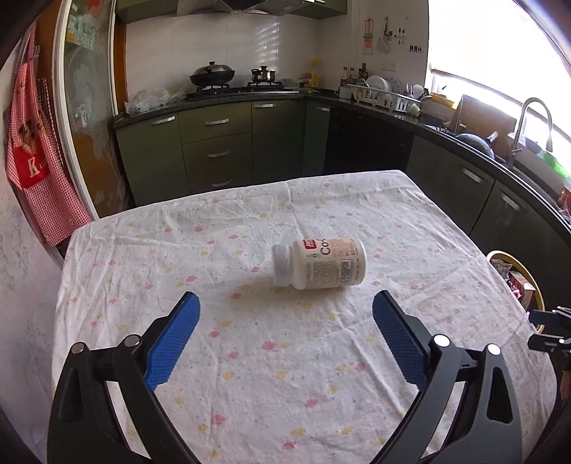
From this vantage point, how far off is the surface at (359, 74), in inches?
That's 50.5 in.
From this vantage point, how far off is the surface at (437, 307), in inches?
That's 7.3 in.
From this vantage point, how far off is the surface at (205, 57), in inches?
That's 47.7 in.
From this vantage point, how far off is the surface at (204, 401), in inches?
That's 4.8 in.
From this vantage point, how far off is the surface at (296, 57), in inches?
That's 59.3 in.
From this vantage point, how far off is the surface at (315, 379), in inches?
That's 5.6 in.
